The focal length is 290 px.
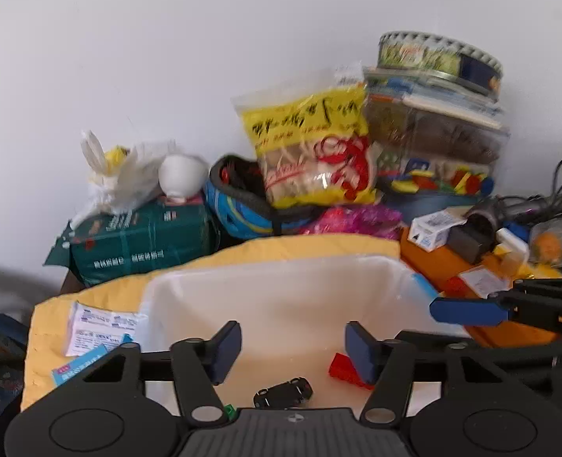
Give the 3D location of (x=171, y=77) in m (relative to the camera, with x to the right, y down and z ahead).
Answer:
(-0.227, -0.317, 0.520)

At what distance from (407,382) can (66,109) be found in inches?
27.62

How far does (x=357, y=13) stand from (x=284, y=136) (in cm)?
33.7

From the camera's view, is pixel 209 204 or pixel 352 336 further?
pixel 209 204

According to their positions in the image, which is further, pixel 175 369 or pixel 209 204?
pixel 209 204

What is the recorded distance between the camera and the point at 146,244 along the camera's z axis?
0.475 meters

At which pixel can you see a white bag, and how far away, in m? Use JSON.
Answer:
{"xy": [123, 174], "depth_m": 0.457}

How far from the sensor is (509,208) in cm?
45.5

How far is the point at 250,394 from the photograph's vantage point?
300mm

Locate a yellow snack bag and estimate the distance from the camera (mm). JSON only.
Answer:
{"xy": [316, 146], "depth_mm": 538}

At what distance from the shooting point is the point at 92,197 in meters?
0.457

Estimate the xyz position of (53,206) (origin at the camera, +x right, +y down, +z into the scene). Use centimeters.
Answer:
(-54.8, -7.0, 54.8)

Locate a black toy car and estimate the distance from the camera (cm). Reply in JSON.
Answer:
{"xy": [283, 393], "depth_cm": 28.3}

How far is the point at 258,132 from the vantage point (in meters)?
0.596

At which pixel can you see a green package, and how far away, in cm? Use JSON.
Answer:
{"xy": [143, 237], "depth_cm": 47.0}

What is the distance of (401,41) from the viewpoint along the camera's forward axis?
41.1 centimetres

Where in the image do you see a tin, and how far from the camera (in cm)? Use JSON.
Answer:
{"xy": [438, 57], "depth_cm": 37.5}

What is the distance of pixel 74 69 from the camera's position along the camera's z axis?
427mm

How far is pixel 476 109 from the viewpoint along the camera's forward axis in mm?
400

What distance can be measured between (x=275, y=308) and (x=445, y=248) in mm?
313

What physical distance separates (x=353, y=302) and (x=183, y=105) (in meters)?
0.508

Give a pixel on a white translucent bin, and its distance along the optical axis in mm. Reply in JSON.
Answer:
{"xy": [277, 281], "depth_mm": 304}

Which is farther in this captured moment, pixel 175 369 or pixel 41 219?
pixel 41 219
